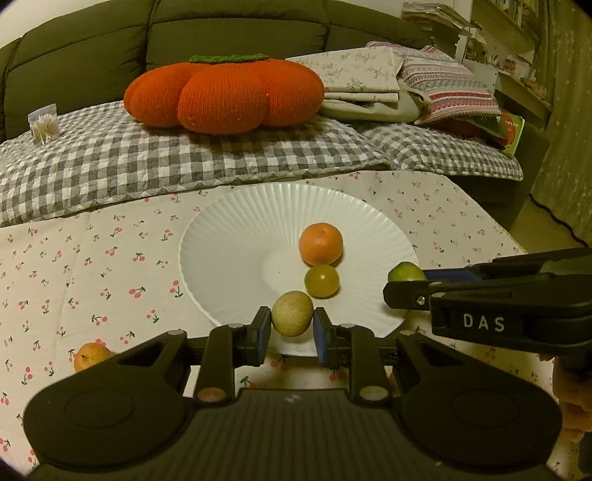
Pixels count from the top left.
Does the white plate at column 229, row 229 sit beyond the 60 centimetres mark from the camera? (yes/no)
no

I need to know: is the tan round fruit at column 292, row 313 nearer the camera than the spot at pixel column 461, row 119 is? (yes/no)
yes

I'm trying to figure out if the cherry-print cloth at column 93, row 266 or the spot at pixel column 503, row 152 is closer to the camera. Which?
the cherry-print cloth at column 93, row 266

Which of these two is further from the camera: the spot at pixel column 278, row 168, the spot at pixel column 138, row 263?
the spot at pixel column 278, row 168

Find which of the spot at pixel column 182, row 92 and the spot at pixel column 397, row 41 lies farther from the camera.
the spot at pixel column 397, row 41

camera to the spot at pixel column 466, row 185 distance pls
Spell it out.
fifty-six centimetres

